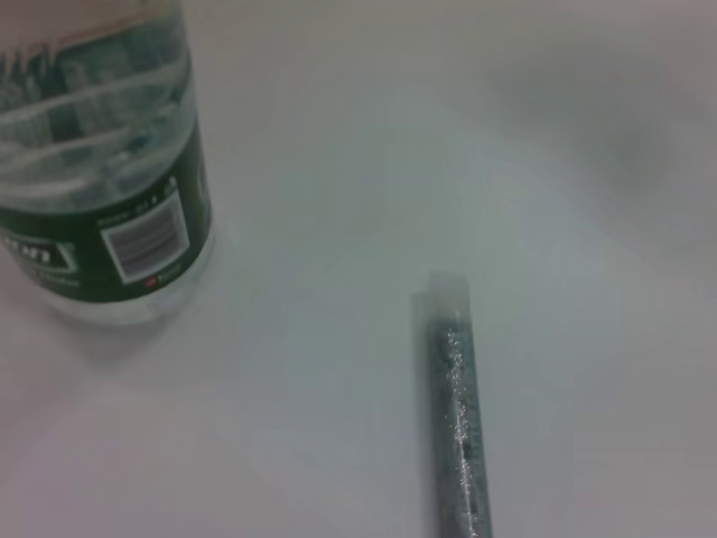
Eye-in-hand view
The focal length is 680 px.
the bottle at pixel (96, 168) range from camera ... 14.9 centimetres.
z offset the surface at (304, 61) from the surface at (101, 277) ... 9.9 centimetres.
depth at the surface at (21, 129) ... 13.4 centimetres.
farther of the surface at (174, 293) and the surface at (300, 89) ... The surface at (300, 89).
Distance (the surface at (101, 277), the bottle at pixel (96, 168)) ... 4.5 centimetres.
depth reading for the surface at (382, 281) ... 24.3 centimetres.
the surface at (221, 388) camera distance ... 22.1 centimetres.
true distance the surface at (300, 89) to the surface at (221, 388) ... 12.7 centimetres.
